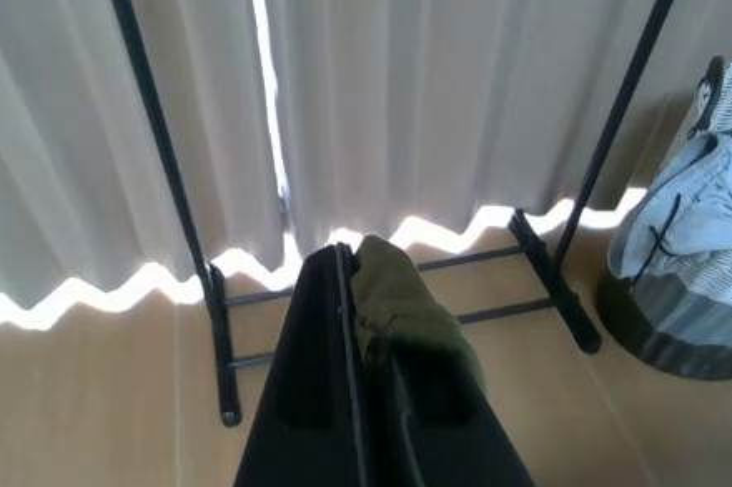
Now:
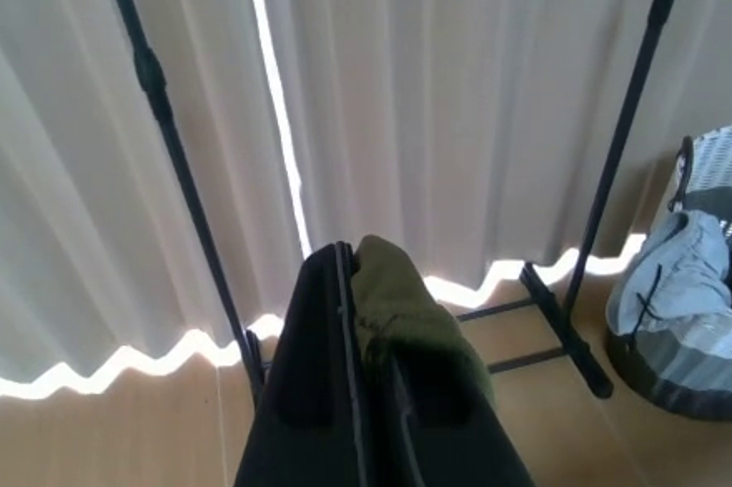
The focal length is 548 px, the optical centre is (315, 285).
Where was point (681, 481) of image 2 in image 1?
[669, 442]
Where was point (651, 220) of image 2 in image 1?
[655, 170]
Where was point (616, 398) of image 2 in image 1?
[603, 353]
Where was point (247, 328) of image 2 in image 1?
[210, 262]
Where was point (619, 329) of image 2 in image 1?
[622, 272]
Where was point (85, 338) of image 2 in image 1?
[29, 269]
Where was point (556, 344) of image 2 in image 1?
[543, 295]
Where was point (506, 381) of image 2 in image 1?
[488, 331]
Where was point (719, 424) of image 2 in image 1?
[711, 385]
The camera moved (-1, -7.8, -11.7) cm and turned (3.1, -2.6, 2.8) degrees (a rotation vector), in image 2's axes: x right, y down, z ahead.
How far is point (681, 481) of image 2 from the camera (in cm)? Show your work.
Match in image 1: (669, 442)
Lens distortion: small
Without the rotation = (669, 442) rotated by (-3.1, 2.6, -2.8) degrees = (720, 461)
Disparity in x = 720 - 681 = 39 px
Pixels from centre = 720 - 315 = 405 px
Depth = (focal length × move right - pixels from centre × move ahead) / disparity = (548 × (-1) - 405 × (-11.7)) / 39 = (-548 - (-4738.5)) / 39 = 4190.5 / 39 = 107.4 cm
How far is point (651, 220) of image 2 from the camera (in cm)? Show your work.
Match in image 1: (655, 170)
Lens distortion: small
Without the rotation = (655, 170) rotated by (-3.1, 2.6, -2.8) degrees = (681, 180)
Disparity in y = 180 - 220 = -40 px
Pixels from centre = 180 - 285 = -105 px
Depth = (focal length × move down - pixels from centre × move ahead) / disparity = (548 × (-7.8) - (-105) × (-11.7)) / (-40) = (-4274.4 - 1228.5) / (-40) = -5502.9 / (-40) = 137.6 cm
